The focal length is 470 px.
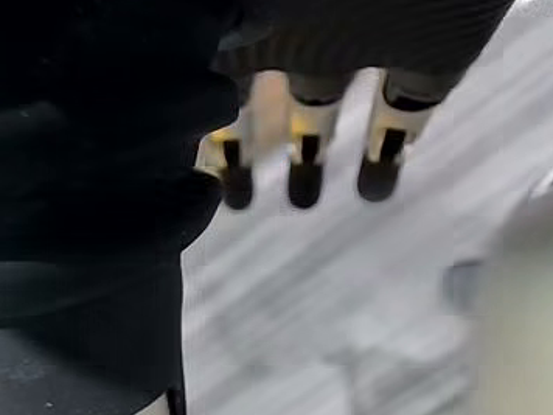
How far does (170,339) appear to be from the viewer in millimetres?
75

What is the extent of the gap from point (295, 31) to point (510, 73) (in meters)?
0.568

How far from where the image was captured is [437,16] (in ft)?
0.309

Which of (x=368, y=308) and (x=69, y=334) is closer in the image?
(x=69, y=334)

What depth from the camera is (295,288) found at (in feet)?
1.892

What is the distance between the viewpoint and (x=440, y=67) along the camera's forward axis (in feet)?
0.371

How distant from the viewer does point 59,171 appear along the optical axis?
0.054 m

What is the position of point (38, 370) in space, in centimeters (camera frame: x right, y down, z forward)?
(-3.3, 2.3, 6.1)

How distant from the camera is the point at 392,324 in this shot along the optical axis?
0.542m

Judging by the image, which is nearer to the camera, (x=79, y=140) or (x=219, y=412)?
(x=79, y=140)

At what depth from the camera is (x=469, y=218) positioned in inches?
21.65

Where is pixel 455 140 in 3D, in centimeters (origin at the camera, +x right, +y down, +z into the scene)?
(20.9, -7.6, 57.8)

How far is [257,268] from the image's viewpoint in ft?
1.951

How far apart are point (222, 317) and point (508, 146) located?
39.2cm

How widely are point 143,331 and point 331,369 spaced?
51.4 centimetres

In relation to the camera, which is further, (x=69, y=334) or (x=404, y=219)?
(x=404, y=219)

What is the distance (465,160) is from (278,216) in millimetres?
227

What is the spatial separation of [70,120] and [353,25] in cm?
6.2

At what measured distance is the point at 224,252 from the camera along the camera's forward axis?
610 millimetres

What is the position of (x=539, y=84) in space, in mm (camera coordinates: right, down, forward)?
(297, -136, 573)

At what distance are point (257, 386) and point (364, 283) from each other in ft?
0.597
